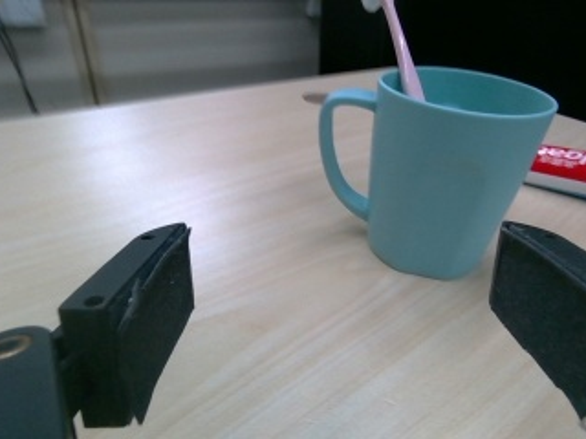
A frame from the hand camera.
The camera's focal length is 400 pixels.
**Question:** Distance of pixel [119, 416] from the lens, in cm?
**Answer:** Its depth is about 6.7 cm.

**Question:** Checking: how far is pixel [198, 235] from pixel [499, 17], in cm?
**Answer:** 113.8 cm

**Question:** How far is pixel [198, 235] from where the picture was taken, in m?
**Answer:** Around 0.252 m.

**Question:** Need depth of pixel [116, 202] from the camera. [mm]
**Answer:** It's about 278 mm away.

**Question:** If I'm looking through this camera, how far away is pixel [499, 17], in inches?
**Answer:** I'd say 40.9 in.

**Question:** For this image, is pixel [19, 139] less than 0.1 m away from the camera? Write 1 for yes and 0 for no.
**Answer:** 0

